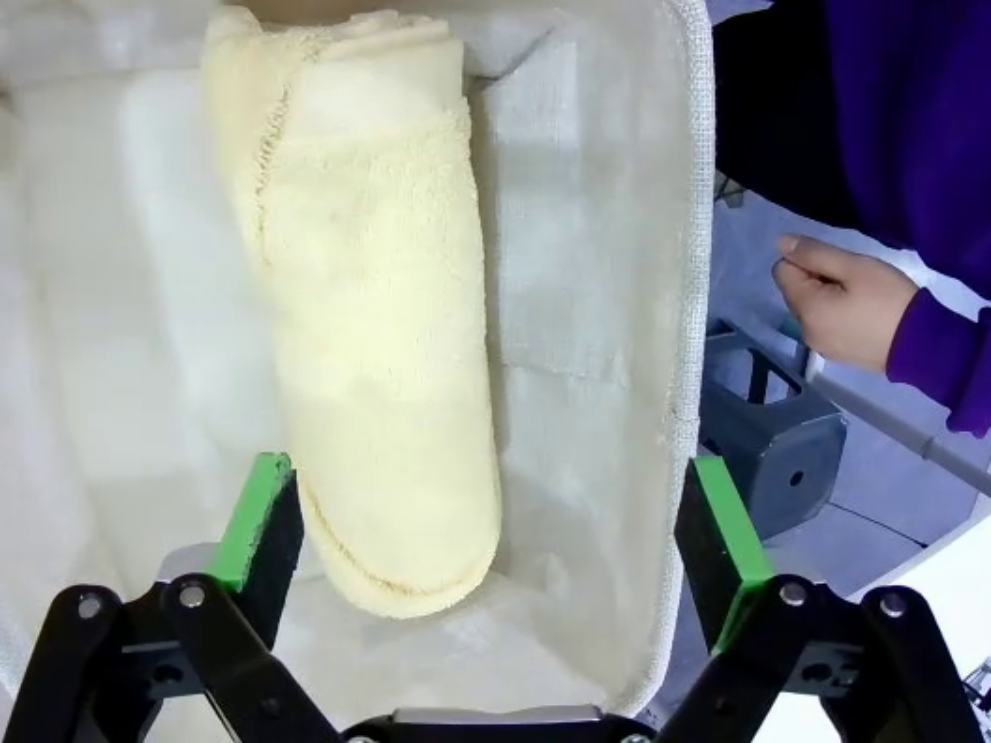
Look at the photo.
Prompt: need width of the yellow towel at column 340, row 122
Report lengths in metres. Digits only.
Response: 0.066

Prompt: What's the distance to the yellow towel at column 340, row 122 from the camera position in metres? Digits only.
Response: 0.170

